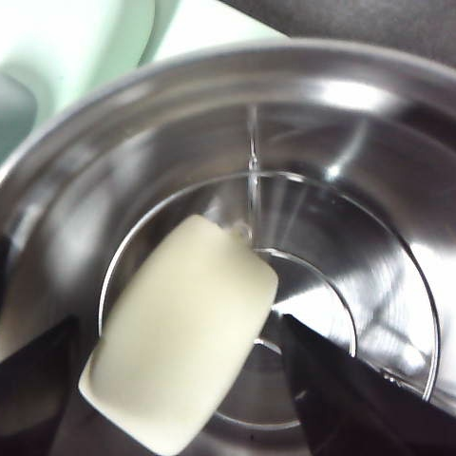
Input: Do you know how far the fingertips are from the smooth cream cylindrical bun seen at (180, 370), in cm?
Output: Roughly 1.9 centimetres.
